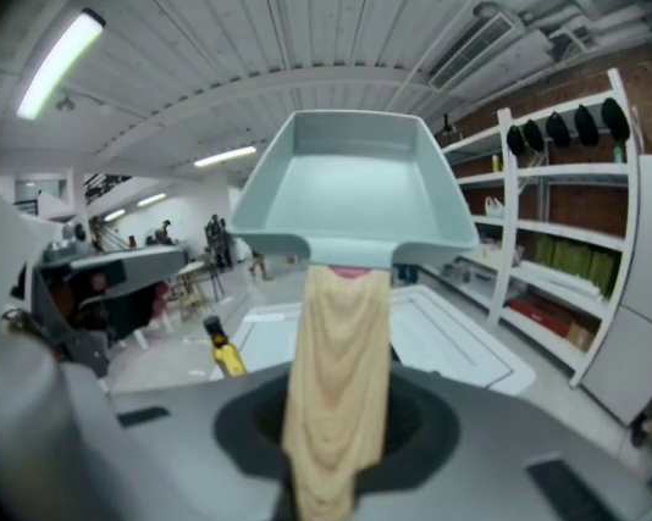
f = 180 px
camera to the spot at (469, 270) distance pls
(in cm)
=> Estimated at 174.0 centimeters.
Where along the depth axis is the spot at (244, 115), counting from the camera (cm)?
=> The camera is 244.4 centimeters from the spot at (244, 115).
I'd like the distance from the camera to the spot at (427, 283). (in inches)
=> I'd say 98.0 inches.
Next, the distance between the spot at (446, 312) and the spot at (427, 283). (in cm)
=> Roughly 223.3 centimeters in a straight line.
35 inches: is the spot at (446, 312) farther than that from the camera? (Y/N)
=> N.
